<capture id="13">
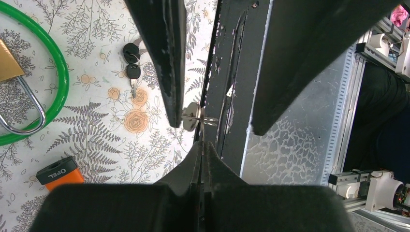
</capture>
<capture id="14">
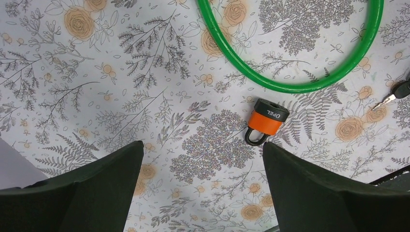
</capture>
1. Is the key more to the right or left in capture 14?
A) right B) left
A) right
